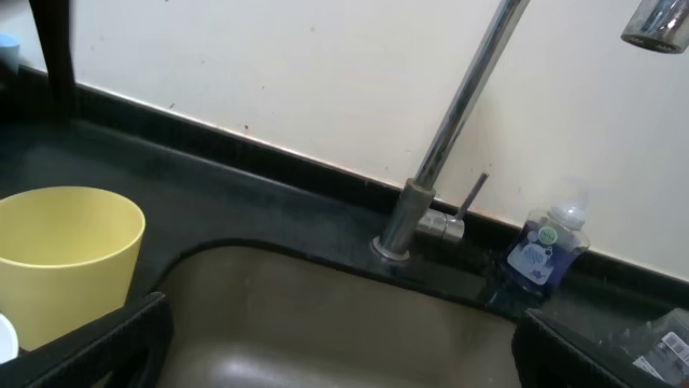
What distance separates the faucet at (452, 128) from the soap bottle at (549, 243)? 20.6 cm or so.
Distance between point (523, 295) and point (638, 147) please Best guess: 26.2 cm.
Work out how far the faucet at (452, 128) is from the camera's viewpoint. It's roughly 36.5 cm from the lens.
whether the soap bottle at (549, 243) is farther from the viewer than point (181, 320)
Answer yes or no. yes
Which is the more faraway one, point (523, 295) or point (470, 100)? Point (523, 295) is the farther one.
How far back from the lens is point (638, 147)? Roughly 47.7 cm from the viewpoint.
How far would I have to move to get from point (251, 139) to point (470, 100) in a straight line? approx 27.4 cm
